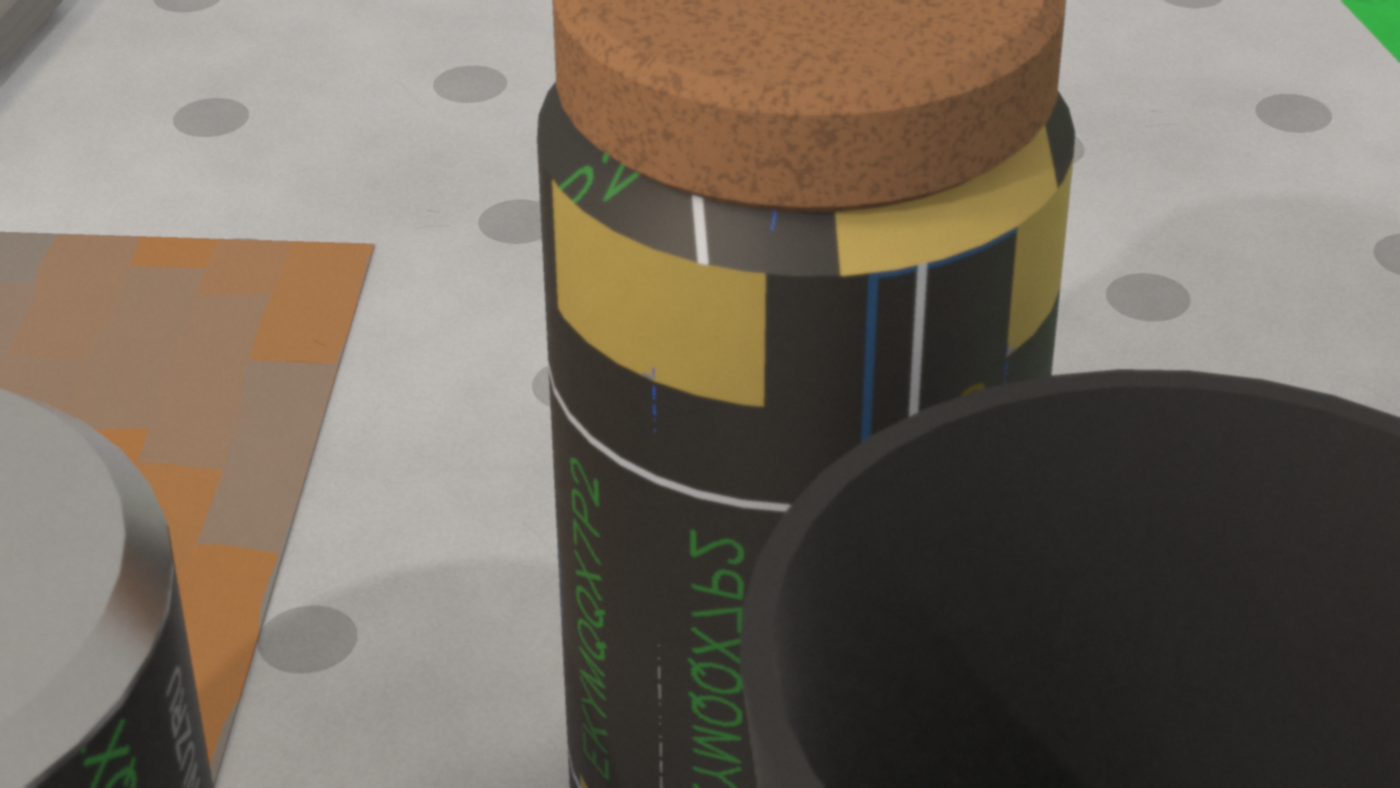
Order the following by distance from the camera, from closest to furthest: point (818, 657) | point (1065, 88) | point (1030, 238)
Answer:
point (818, 657)
point (1030, 238)
point (1065, 88)

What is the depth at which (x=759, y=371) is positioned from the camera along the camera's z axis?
270 mm

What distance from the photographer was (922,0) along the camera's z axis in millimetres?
268

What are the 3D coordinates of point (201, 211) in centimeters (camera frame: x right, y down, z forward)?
(-9.8, -3.6, 49.0)

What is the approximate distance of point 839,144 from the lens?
0.26 metres

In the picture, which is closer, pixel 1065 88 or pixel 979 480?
pixel 979 480

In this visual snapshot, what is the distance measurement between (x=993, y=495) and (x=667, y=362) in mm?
40

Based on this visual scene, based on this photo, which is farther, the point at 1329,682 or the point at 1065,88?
the point at 1065,88

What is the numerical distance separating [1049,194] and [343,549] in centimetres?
17.3

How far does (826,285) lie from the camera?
0.26 meters

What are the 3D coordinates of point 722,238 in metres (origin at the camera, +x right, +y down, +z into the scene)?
(0.002, -0.016, 0.264)

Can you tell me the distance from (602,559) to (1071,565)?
0.06 m

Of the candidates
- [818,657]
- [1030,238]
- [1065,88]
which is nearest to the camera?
[818,657]

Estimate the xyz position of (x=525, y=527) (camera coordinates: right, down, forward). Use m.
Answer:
(-0.029, 0.022, 0.414)

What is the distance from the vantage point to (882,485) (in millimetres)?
249

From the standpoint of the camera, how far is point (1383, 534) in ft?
0.84

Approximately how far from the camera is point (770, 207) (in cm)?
26.1

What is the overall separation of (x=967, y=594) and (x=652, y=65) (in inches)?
2.54

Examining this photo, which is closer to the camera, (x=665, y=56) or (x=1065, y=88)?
(x=665, y=56)

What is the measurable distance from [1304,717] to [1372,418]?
37 mm

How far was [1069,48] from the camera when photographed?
54.0 centimetres

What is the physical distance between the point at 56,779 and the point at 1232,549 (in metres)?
0.12

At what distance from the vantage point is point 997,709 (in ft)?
0.90
